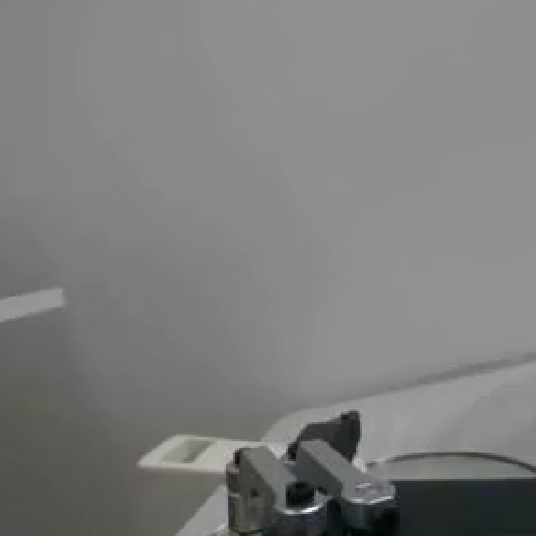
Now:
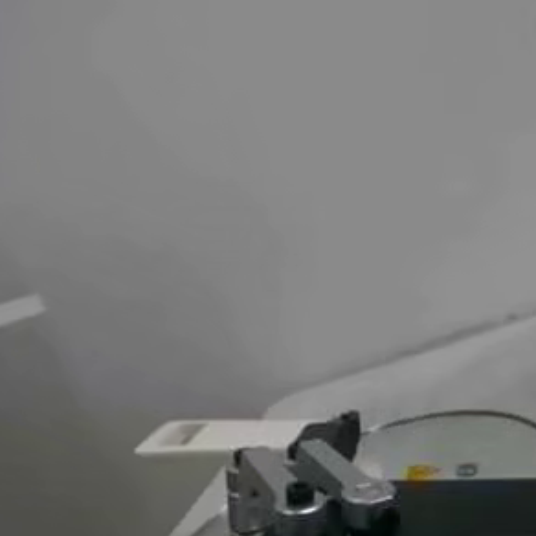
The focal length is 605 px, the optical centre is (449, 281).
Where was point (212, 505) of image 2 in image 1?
[207, 523]
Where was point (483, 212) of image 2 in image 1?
[512, 248]
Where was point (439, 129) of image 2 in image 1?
[475, 162]
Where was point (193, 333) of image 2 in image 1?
[209, 342]
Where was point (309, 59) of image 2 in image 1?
[352, 82]
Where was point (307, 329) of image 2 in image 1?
[322, 349]
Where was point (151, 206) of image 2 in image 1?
[181, 212]
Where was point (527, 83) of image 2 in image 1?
out of view
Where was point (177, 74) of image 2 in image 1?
[221, 85]
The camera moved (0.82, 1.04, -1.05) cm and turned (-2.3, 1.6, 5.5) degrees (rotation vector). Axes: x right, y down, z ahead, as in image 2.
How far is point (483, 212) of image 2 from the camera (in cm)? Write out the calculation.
Match in image 1: (512, 248)
Lens distortion: small
Corrected for the turn = (512, 248) rotated by (2.3, -1.6, -5.5) degrees = (491, 219)
Disparity in x = 491 − 483 = 8 px, too small to triangulate
Depth ≈ 73.7 cm
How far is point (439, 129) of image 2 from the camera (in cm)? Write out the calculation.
Match in image 1: (475, 162)
Lens distortion: small
Corrected for the turn = (475, 162) rotated by (2.3, -1.6, -5.5) degrees = (445, 136)
Disparity in y = 136 − 129 = 7 px, too small to triangulate
Depth ≈ 71.7 cm
